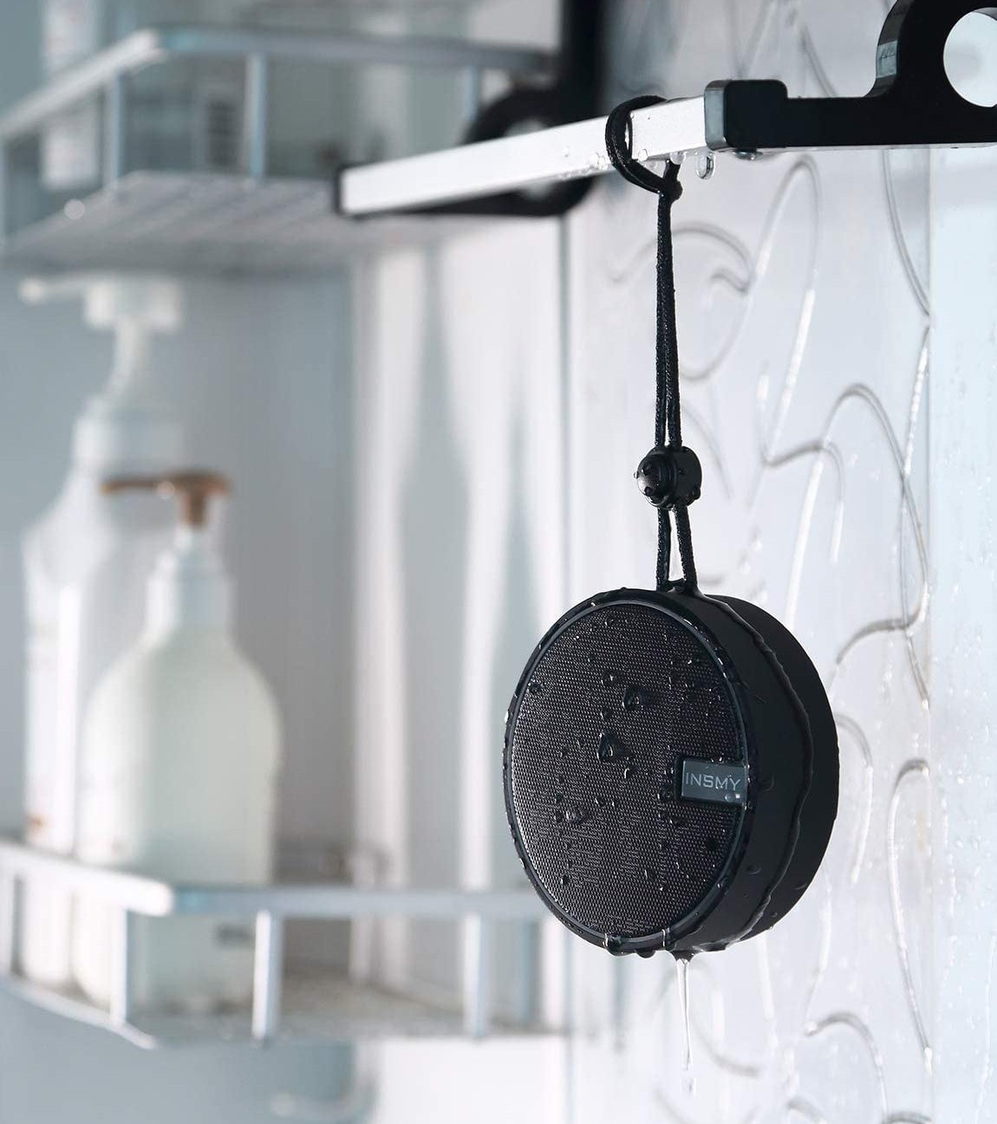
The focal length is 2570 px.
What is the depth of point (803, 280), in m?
0.722
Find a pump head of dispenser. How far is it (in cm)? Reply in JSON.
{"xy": [131, 379], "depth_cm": 95.6}
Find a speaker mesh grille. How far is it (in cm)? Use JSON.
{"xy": [622, 769], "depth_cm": 62.1}
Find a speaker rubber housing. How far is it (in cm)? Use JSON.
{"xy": [669, 771], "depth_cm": 60.9}
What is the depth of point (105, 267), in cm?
98.8
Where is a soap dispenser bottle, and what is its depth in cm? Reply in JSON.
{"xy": [87, 578], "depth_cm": 93.1}
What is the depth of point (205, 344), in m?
1.010
